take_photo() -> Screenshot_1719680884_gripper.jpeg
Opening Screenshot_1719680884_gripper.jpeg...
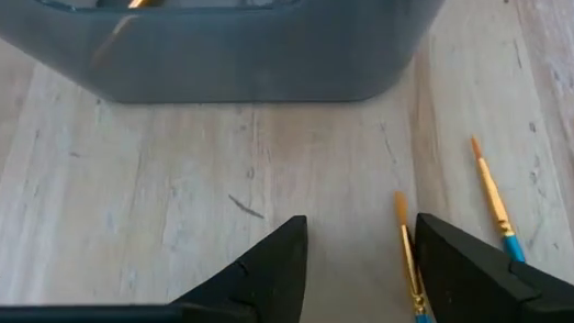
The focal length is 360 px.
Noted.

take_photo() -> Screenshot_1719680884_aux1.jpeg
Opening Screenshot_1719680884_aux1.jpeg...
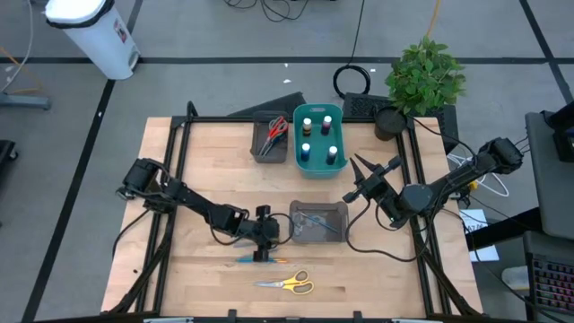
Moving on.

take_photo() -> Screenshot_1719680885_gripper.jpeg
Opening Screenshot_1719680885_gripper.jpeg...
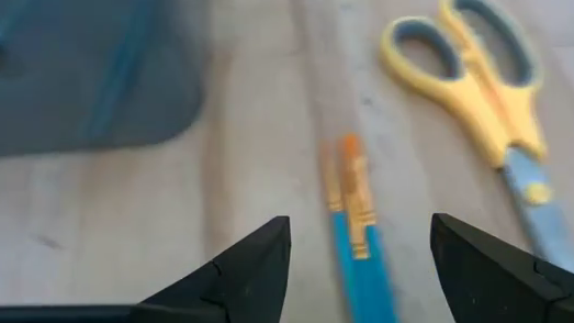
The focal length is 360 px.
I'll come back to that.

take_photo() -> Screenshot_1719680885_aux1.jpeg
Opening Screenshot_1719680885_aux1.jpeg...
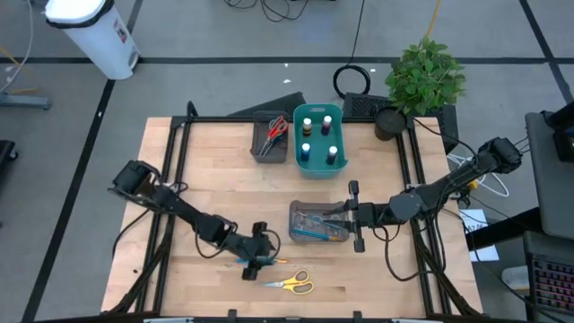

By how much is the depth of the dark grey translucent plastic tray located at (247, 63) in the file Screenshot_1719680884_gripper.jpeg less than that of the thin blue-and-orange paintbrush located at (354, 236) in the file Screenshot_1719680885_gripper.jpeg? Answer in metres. 0.044 m.
